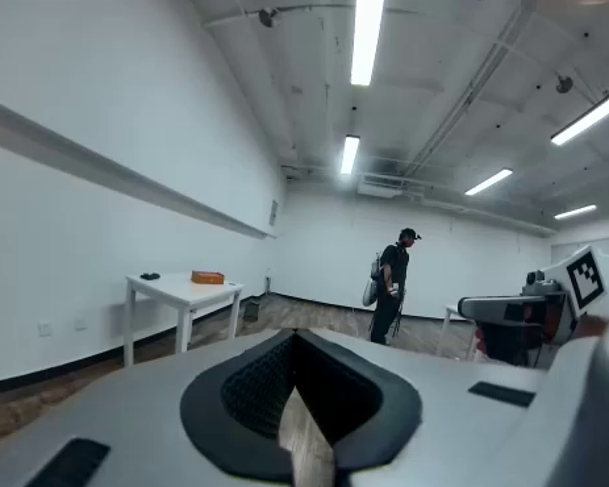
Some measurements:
point (129,92) to point (391,179) straight line (m): 4.6
lens-to-point (129,92) distance (m): 0.8
sensor-to-point (418,65) distance (m): 1.7
